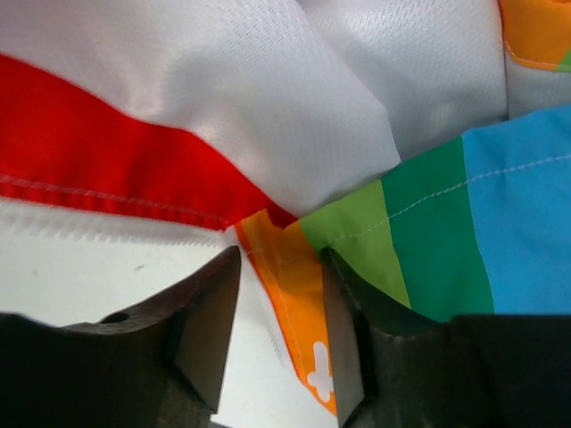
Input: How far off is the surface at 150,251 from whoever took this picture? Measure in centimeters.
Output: 17.8 centimeters
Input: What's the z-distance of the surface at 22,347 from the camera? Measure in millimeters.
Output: 34 millimeters
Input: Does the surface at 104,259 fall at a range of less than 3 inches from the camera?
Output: no
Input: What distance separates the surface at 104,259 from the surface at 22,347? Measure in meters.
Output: 0.163 meters
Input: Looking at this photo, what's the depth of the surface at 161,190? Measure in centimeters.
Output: 12.6 centimeters
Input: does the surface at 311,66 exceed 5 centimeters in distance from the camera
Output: yes
